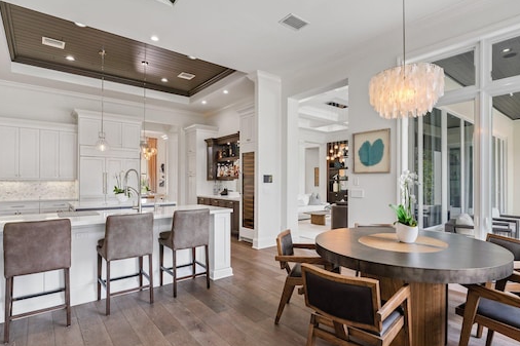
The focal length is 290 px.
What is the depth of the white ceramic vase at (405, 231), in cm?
235.0
